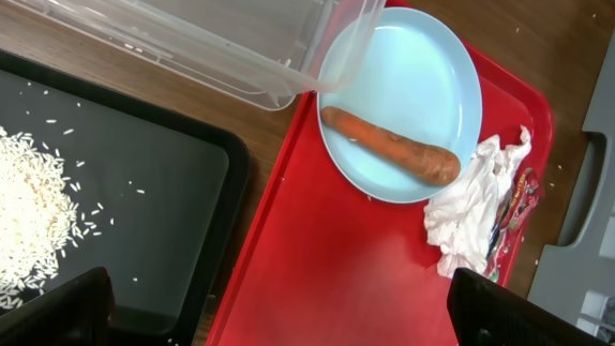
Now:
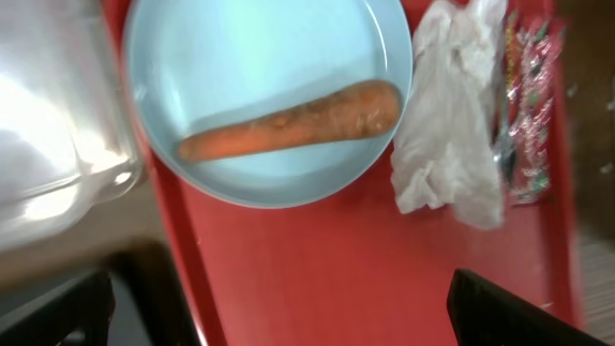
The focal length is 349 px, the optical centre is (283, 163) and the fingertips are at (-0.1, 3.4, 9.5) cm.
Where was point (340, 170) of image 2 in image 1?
[393, 193]
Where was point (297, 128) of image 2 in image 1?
[401, 147]
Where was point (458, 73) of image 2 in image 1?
[494, 178]
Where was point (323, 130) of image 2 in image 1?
[414, 158]
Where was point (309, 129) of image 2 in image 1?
[407, 152]
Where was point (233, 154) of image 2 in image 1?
[356, 138]
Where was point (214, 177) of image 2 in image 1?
[334, 145]
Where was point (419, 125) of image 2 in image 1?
[450, 199]
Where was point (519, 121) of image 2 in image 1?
[503, 231]
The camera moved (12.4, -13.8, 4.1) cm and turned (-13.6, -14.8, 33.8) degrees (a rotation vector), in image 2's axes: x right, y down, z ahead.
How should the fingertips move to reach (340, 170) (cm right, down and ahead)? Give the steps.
In image 1: (393, 193)
Lens distortion: small
Corrected for the turn = (393, 193) rotated by (13.6, 14.8, -33.8) degrees = (476, 6)
Shift in y = 6 - 170 = -164 px
Pixels from centre = 6 - 163 = -157 px
Depth = (focal length * move down - pixels from centre * move ahead) / shift = (349 * (-13.8) - (-157) * 4.1) / (-164) = (-4816.2 - (-643.7)) / (-164) = -4172.5 / (-164) = 25.4 cm
Right of the camera = (x - centre x) * depth / focal length = (340 - 283) * 25.4 / 349 = 4.1 cm
Down from the camera = (y - centre y) * depth / focal length = (170 - 163) * 25.4 / 349 = 0.5 cm
Offset = (right, down, depth) - fingertips = (4.1, 0.5, 25.4) - (-0.1, 3.4, 9.5) = (4.2, -2.9, 15.9) cm
Would closing now pinch that exact spot? no
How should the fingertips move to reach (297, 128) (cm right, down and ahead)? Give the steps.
In image 1: (401, 147)
Lens distortion: small
Corrected for the turn = (401, 147) rotated by (13.6, 14.8, -33.8) degrees = (458, -49)
Shift in y = -49 - 128 = -177 px
Pixels from centre = -49 - 163 = -212 px
Depth = (focal length * move down - pixels from centre * move ahead) / shift = (349 * (-13.8) - (-212) * 4.1) / (-177) = (-4816.2 - (-869.2)) / (-177) = -3947 / (-177) = 22.3 cm
Right of the camera = (x - centre x) * depth / focal length = (297 - 283) * 22.3 / 349 = 0.9 cm
Down from the camera = (y - centre y) * depth / focal length = (128 - 163) * 22.3 / 349 = -2.2 cm
Offset = (right, down, depth) - fingertips = (0.9, -2.2, 22.3) - (-0.1, 3.4, 9.5) = (1.0, -5.6, 12.8) cm
Would closing now pinch that exact spot? no
